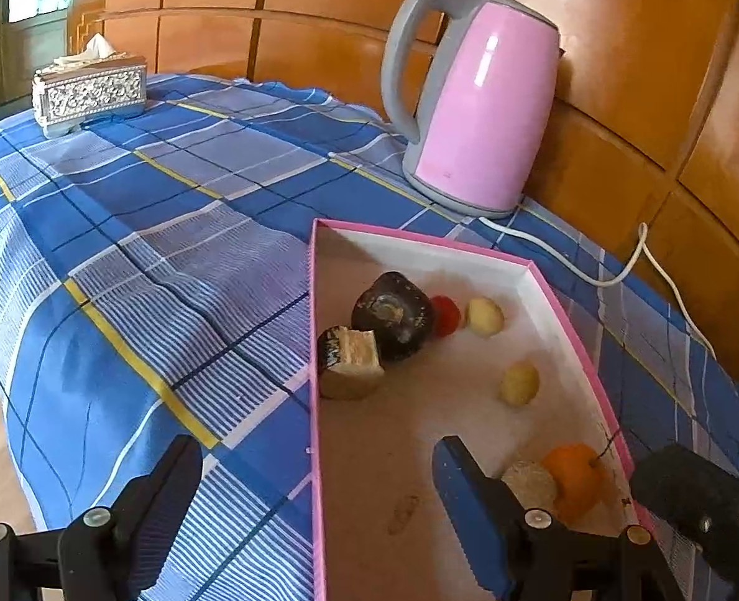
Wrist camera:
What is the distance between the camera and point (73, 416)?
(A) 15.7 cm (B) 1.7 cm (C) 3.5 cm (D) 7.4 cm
A

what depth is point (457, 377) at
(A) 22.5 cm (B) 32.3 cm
A

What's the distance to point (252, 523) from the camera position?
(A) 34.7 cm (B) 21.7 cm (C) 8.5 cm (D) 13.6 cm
D

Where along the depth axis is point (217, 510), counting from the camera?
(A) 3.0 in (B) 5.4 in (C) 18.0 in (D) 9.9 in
B

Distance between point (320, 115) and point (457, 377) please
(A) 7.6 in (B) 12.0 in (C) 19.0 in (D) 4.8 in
C

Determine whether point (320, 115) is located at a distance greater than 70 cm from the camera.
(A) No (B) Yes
A

